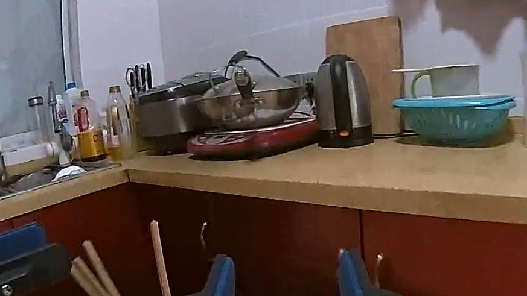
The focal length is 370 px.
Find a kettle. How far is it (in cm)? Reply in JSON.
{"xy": [343, 116], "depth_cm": 87.1}
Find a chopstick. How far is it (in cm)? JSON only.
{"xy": [156, 233], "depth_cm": 34.0}
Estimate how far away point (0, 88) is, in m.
1.219
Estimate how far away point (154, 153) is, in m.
1.199
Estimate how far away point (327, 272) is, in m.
0.647
